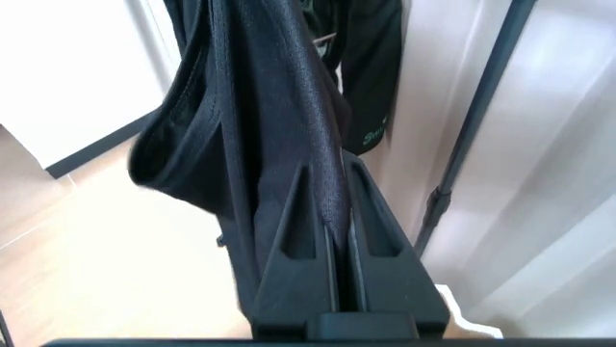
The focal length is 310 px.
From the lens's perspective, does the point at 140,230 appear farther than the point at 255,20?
Yes

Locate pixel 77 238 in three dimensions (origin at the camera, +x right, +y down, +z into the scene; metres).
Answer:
(-1.005, 0.275, 1.342)

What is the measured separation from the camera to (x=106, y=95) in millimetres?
1619

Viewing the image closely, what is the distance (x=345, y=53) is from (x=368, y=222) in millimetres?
557

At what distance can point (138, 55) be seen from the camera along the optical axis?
5.360 feet

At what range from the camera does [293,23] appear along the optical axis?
0.104 m

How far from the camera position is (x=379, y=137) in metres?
0.839

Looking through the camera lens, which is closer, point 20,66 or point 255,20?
point 255,20

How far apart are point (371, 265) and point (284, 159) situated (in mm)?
73

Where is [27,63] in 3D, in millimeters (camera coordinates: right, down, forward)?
(-1223, -490, 1335)

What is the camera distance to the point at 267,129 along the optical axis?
143 millimetres

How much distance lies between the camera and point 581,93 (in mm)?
497

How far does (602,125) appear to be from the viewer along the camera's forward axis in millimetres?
502

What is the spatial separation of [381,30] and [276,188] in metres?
0.559

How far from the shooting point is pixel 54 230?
4.479 ft

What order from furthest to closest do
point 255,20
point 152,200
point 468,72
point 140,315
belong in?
point 152,200 > point 140,315 > point 468,72 > point 255,20

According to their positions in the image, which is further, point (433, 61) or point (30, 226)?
point (30, 226)

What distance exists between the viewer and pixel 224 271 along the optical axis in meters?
1.261

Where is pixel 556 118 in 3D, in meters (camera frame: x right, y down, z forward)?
(0.440, -0.101, 0.543)

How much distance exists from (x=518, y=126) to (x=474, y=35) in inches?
7.64

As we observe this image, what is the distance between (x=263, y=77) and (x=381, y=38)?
0.565m

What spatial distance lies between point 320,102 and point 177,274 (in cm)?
133.6

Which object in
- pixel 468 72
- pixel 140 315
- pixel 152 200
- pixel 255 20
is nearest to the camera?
pixel 255 20
